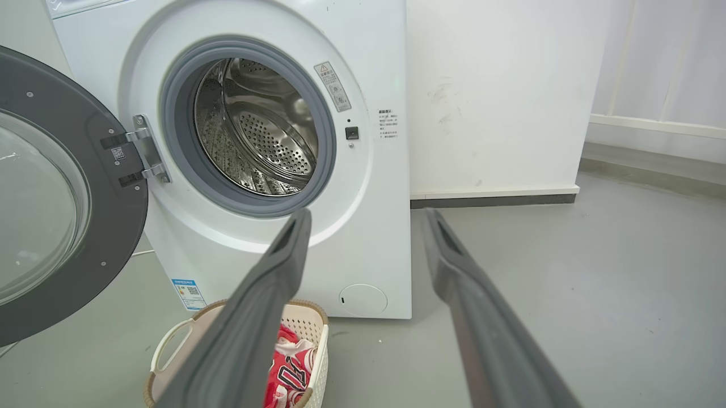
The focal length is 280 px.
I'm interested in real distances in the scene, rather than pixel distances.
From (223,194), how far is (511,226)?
0.937 metres

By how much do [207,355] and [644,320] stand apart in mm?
919

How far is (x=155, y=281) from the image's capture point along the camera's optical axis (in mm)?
939

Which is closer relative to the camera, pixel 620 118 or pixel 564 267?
pixel 564 267

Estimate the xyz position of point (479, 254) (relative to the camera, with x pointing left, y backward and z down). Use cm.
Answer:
(-37.9, -89.0, 17.1)

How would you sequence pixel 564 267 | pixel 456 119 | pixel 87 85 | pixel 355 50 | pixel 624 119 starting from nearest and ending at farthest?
pixel 355 50 < pixel 87 85 < pixel 564 267 < pixel 456 119 < pixel 624 119

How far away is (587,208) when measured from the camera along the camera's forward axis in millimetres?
1041

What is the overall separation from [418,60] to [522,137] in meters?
0.464

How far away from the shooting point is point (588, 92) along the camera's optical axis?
90.5cm

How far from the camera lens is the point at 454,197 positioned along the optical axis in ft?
3.723

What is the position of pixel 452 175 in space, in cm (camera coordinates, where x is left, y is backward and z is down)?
(-36.0, -110.1, -9.8)

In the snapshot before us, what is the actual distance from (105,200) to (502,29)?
1113 millimetres

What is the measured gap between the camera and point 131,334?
74.2cm

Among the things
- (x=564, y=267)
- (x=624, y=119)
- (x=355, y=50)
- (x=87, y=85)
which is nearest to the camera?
(x=355, y=50)

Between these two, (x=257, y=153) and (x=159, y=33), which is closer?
(x=159, y=33)

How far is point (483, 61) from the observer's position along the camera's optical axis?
0.908m

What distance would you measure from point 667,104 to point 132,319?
2151 millimetres

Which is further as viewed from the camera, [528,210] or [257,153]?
[528,210]

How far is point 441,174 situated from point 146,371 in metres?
1.075

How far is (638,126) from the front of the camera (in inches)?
47.00

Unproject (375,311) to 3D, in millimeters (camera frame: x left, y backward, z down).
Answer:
(-35, -666, 265)

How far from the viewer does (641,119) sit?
3.906ft

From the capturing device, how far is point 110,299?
2.877 ft
